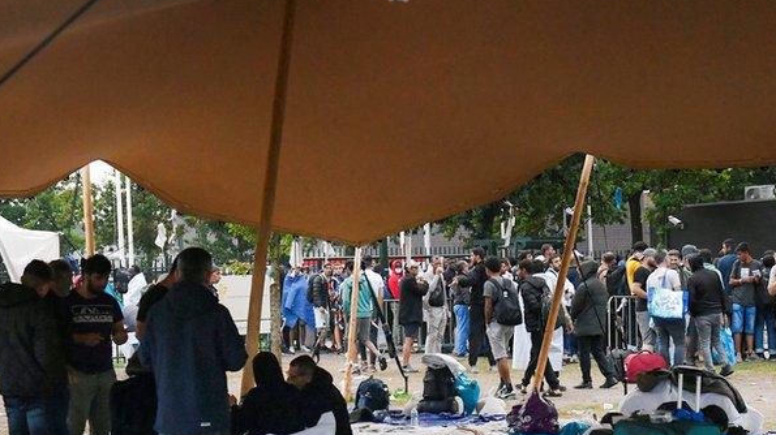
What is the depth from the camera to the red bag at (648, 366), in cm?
1112.5
